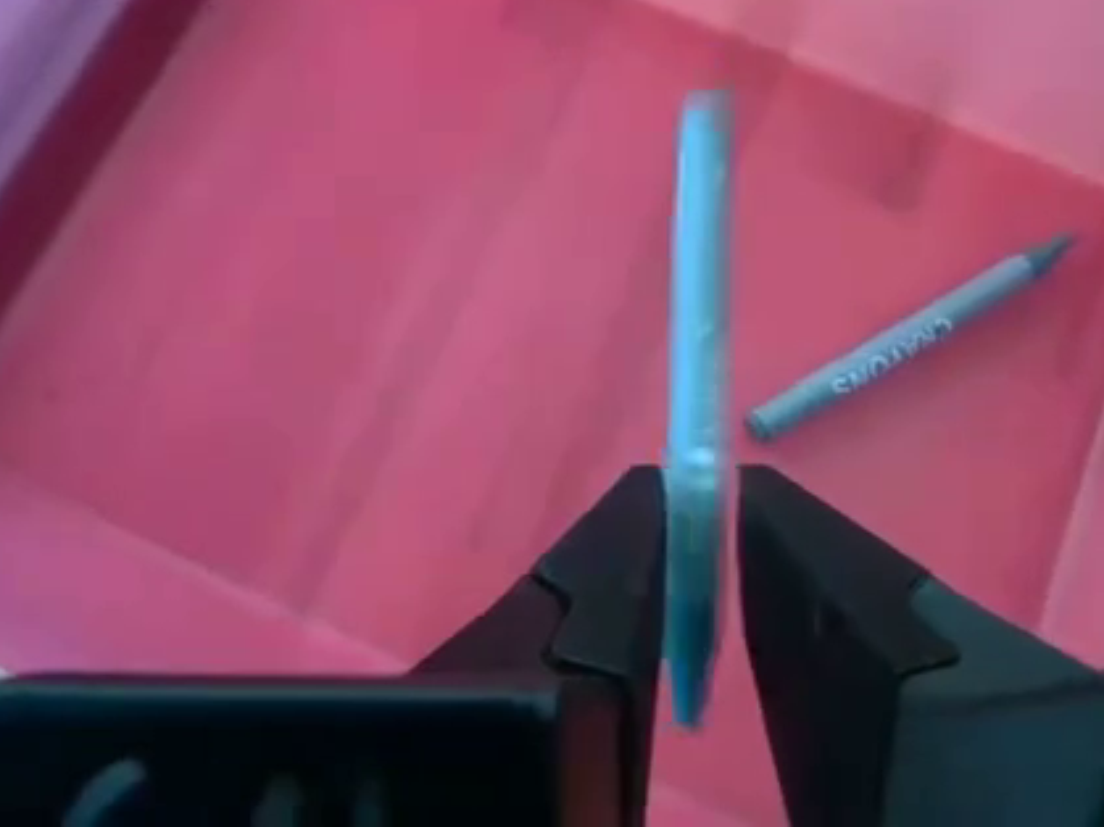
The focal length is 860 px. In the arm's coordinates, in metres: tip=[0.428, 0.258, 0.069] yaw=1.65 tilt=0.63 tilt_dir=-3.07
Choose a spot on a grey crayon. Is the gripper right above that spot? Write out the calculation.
Grey crayon: at (926, 327)
Where the gripper would land: (714, 510)
Offset right in the picture: about 0.055 m
Offset up in the picture: about 0.048 m
Picture right, in the arm's axes = (cos(yaw), sin(yaw)) = (cos(1.65), sin(1.65)) = (-0.079, 0.997)
Picture up, in the arm's axes = (-sin(yaw), cos(yaw)) = (-0.997, -0.079)
Move = offset right * picture right + offset up * picture up = 0.055 * (-0.079, 0.997) + 0.048 * (-0.997, -0.079) = (-0.052, 0.051) m
New position = tip + move = (0.428, 0.258) + (-0.052, 0.051) = (0.376, 0.309) m
Distance to move = sqrt((-0.052)^2 + 0.051^2) = 0.073 m
Lined up (within 0.02 m)? 0.073 >= 0.02, so no
